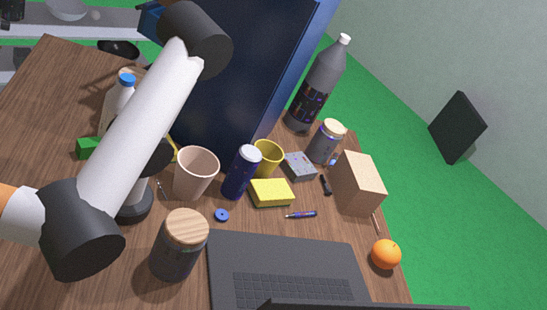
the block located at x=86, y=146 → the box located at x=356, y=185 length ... 61.8 centimetres
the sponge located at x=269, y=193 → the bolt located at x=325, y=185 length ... 20.2 centimetres
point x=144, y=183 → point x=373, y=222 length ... 61.6 centimetres
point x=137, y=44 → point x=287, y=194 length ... 150.2 centimetres
